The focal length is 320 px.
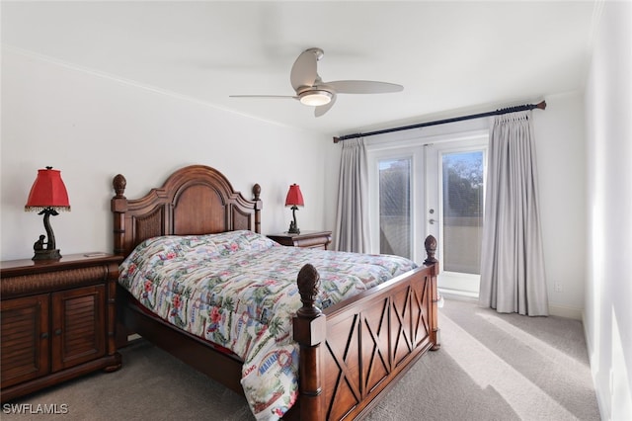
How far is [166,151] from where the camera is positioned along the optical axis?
3320 mm

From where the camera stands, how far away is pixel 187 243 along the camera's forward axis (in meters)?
2.96

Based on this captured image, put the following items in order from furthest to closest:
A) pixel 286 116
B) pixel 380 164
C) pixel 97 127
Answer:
pixel 380 164
pixel 286 116
pixel 97 127

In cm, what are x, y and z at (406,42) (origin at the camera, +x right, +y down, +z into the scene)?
(66, -124, 234)

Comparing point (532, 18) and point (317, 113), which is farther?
point (317, 113)

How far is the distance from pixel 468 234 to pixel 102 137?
4.25 m

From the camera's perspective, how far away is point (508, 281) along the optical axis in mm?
3596

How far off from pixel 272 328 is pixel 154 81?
2.68 meters

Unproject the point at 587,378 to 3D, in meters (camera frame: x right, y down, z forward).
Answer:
(1.90, 1.17, 2.24)

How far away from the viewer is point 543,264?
3496 millimetres

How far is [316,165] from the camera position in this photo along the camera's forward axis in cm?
524

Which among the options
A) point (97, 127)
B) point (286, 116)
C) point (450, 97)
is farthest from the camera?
point (286, 116)

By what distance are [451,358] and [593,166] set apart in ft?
6.20

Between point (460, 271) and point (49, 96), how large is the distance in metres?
4.75

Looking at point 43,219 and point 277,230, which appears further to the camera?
point 277,230

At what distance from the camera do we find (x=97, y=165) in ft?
9.25

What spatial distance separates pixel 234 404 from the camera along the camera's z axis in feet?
6.59

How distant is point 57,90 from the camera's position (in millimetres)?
2613

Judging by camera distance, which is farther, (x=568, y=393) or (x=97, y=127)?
(x=97, y=127)

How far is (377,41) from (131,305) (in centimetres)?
286

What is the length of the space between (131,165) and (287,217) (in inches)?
87.9

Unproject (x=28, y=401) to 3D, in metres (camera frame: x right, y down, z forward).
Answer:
(-1.87, 1.24, 2.07)

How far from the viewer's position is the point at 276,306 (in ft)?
5.33
